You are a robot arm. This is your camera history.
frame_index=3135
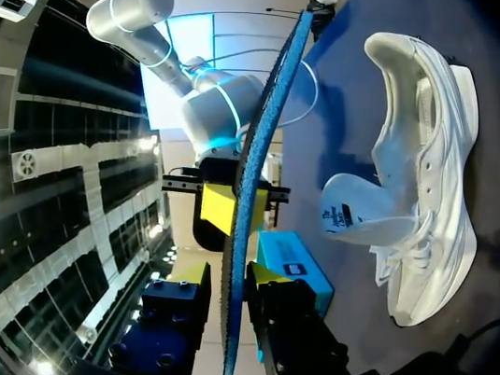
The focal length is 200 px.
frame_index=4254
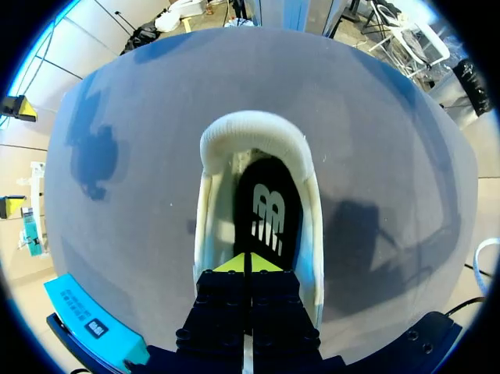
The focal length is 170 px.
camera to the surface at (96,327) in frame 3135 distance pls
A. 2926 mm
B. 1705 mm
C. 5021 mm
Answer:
A.
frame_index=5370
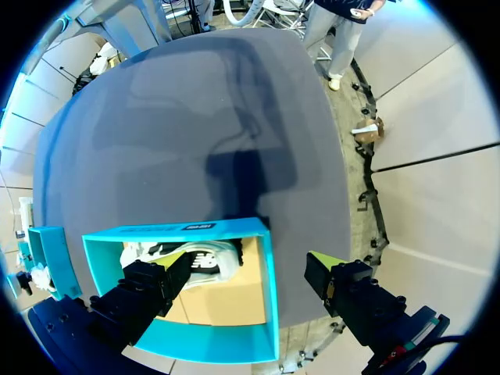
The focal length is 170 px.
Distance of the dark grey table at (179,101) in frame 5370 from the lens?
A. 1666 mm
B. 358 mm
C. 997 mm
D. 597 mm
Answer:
B.
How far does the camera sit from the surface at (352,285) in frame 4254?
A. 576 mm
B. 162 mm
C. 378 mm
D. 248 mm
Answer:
B.
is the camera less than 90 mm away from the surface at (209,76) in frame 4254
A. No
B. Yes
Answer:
A.
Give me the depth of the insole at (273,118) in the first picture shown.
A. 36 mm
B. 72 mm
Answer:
B.
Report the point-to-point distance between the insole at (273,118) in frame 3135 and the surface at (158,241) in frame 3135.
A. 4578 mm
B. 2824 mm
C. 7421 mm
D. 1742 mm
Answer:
C.
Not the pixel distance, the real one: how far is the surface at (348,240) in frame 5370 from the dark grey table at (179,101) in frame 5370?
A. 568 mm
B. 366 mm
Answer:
A.
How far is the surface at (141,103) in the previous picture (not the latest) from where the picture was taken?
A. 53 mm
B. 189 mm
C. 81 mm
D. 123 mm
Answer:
B.
